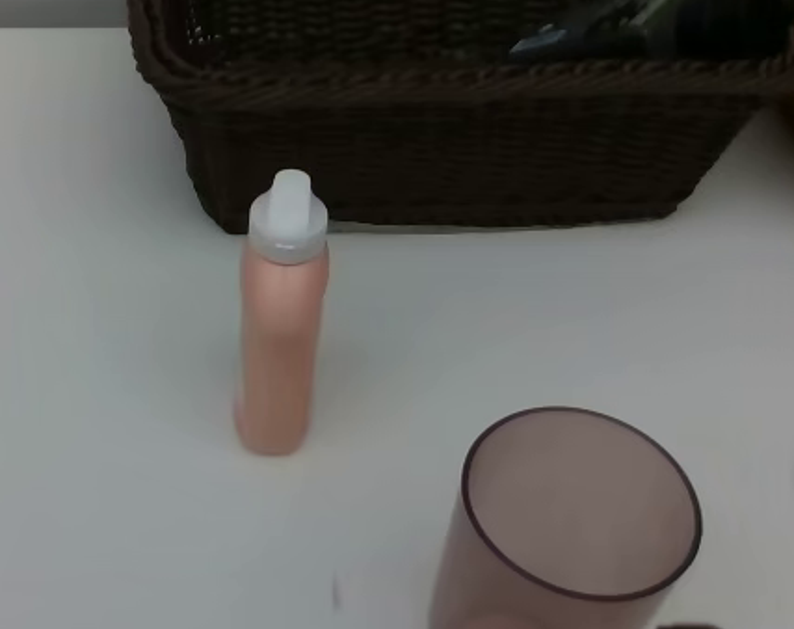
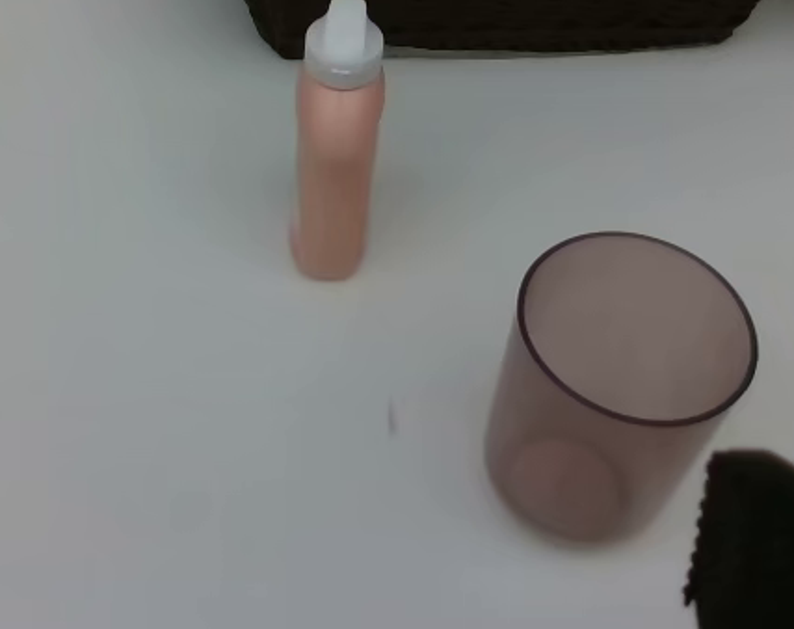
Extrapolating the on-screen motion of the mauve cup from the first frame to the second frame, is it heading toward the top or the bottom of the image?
the top
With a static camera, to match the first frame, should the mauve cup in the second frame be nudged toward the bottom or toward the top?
toward the bottom
